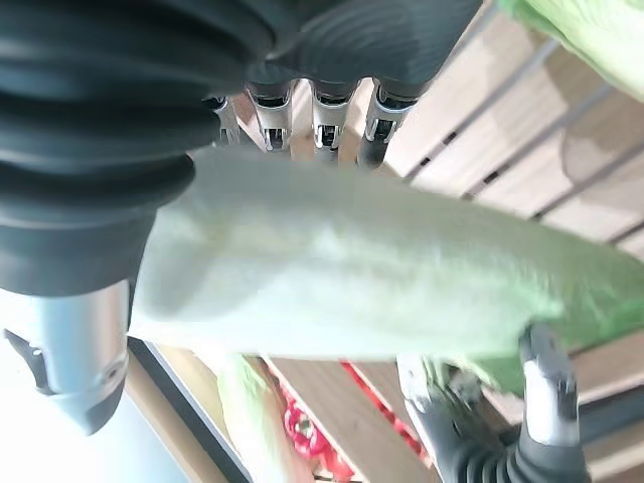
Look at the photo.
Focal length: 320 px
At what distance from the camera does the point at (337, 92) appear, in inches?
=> About 4.6 inches from the camera.
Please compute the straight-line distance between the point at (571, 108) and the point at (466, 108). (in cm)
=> Around 11.8 centimetres.
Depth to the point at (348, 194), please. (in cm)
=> Roughly 11.8 centimetres from the viewpoint.
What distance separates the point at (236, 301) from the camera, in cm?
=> Around 10.3 centimetres.
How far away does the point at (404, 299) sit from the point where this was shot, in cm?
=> Around 13.0 centimetres.
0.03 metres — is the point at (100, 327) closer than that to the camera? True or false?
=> false
